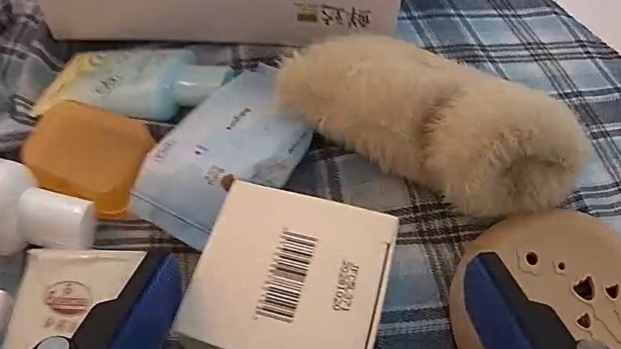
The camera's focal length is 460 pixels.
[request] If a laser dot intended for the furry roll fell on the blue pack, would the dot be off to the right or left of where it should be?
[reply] left
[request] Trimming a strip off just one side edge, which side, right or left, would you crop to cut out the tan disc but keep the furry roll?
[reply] right
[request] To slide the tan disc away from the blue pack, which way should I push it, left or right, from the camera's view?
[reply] right
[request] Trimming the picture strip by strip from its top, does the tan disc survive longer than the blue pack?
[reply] yes
